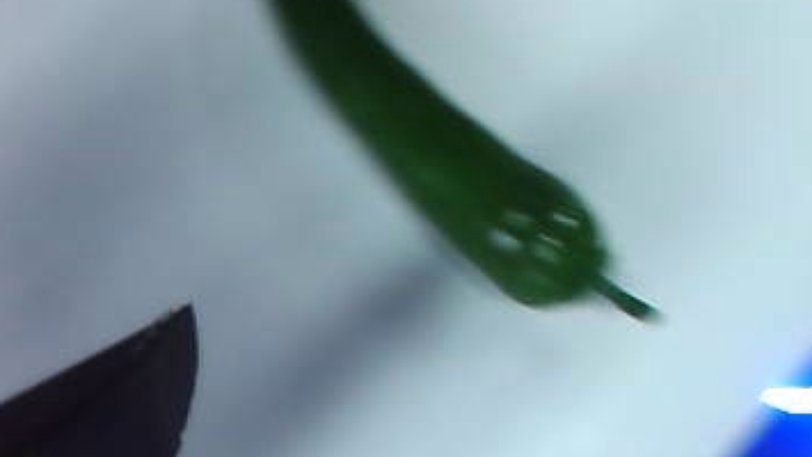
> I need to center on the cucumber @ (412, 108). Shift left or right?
Left.
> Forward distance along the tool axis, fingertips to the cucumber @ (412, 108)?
About 11.8 centimetres.
